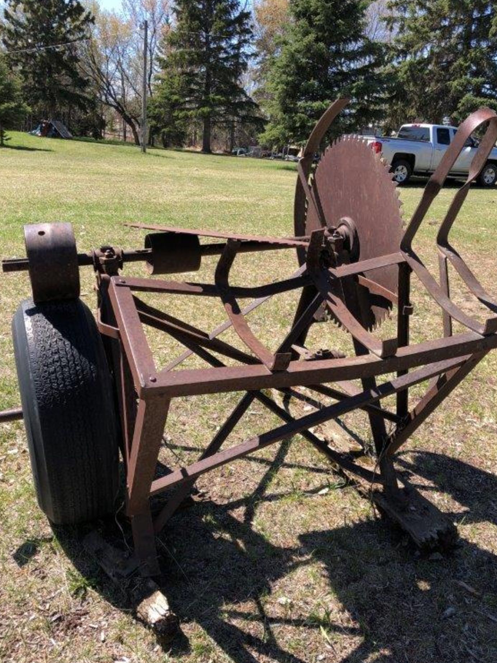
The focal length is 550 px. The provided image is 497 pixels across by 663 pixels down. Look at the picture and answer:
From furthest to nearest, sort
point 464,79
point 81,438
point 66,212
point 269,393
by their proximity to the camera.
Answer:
point 464,79 → point 66,212 → point 269,393 → point 81,438

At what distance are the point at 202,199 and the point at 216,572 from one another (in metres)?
11.4

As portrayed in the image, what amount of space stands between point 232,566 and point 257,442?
0.69m

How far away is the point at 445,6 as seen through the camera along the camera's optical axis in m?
25.1

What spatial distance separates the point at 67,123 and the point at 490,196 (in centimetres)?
3788

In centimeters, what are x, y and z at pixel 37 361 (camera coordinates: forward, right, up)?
(199, -77, -11)

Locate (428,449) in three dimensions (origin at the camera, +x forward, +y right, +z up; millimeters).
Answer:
(3329, 1092, -713)

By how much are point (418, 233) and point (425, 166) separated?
30.3 feet

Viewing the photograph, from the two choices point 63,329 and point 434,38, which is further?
point 434,38

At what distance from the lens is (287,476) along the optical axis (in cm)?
300

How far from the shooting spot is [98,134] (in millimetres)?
44298

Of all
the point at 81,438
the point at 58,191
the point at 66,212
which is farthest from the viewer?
the point at 58,191

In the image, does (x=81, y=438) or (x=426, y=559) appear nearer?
(x=81, y=438)

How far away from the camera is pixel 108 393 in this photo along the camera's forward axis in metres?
2.09

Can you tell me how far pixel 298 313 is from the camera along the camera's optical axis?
3190 mm

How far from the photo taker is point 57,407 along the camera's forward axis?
6.48 feet

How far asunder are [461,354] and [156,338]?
316cm

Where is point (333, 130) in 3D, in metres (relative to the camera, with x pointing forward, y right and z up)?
(22.43, 3.49, 8.22)

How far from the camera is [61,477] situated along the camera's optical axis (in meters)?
2.05

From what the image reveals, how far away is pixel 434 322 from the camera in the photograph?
545 cm

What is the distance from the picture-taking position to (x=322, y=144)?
22427 mm

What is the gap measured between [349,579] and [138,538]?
3.02ft
